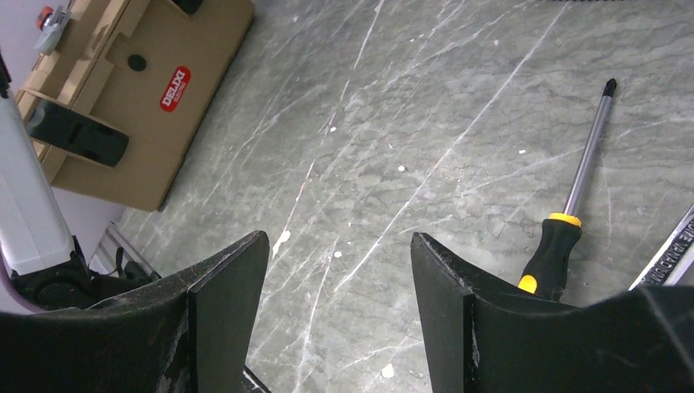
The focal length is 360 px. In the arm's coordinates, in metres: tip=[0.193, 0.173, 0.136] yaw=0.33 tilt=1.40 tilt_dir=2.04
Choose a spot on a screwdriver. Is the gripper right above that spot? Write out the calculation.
Screwdriver: pixel (543, 278)
Going straight down, the gripper lands at: (464, 292)
Offset right in the picture ≈ 0.054 m
Offset up in the picture ≈ -0.003 m
Picture right, in the arm's axes = (cos(yaw), sin(yaw)) = (cos(0.33), sin(0.33)) = (0.946, 0.324)
Picture up, in the arm's axes = (-sin(yaw), cos(yaw)) = (-0.324, 0.946)
Move = offset right * picture right + offset up * picture up = 0.054 * (0.946, 0.324) + (-0.003) * (-0.324, 0.946) = (0.052, 0.015) m
New position = tip + move = (0.193, 0.173) + (0.052, 0.015) = (0.245, 0.188) m
Length of the move = sqrt(0.052^2 + 0.015^2) = 0.054 m
Lined up (within 0.02 m)? 0.054 >= 0.02, so no
